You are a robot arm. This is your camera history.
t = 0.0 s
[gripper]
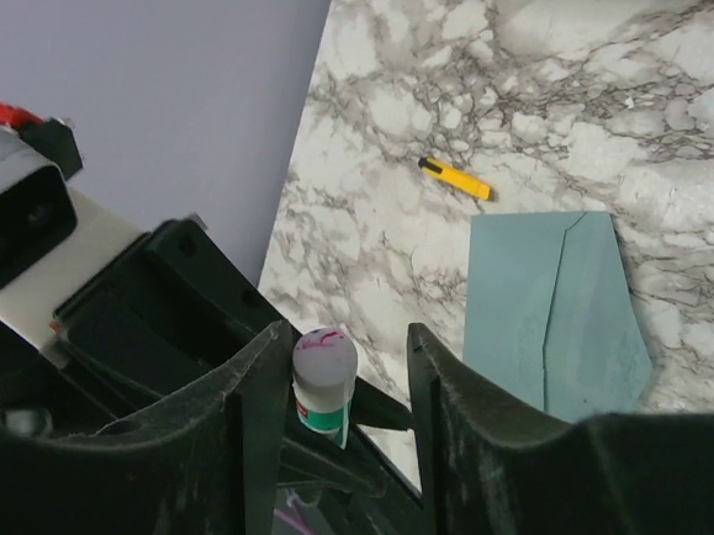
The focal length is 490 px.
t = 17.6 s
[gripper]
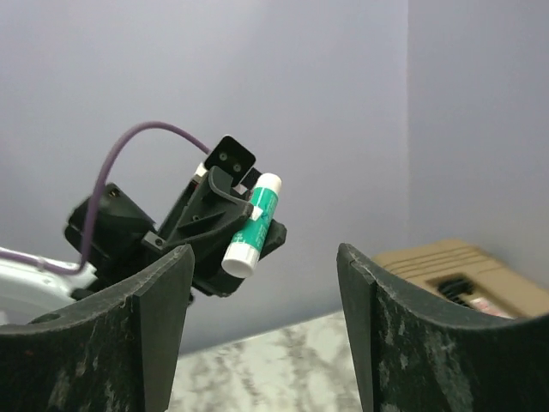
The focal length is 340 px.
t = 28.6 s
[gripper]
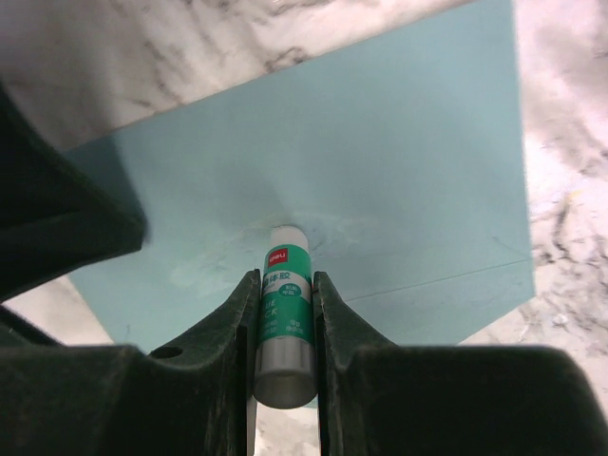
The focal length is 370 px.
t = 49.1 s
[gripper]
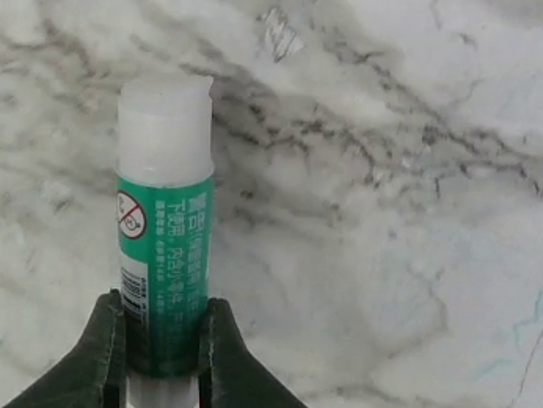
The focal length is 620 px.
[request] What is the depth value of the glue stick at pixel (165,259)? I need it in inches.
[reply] ~4.7 inches.
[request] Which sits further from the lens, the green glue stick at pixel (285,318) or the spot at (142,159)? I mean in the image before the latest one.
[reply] The spot at (142,159).
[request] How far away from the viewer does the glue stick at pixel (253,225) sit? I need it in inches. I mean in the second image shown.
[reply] ~8.1 inches.
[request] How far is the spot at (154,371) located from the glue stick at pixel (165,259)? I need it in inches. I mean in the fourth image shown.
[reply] ~1.1 inches.
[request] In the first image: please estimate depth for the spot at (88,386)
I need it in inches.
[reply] ~7.1 inches.
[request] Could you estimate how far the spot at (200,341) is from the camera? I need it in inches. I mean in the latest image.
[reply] ~4.8 inches.
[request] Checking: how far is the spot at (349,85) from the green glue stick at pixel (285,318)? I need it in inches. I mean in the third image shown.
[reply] ~3.5 inches.
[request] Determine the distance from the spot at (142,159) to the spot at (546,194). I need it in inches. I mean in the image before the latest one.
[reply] ~6.8 inches.
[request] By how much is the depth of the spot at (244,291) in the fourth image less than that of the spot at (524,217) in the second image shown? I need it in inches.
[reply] 16.9 inches.
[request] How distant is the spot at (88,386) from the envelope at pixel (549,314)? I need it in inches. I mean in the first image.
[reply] ~13.0 inches.
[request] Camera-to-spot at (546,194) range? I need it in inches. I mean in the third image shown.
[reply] ~6.1 inches.
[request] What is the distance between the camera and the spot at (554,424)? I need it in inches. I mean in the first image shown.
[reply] ~2.7 inches.
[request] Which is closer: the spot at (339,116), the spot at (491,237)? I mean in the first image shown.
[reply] The spot at (491,237).
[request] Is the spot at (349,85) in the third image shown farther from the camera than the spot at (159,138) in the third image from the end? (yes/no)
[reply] No.
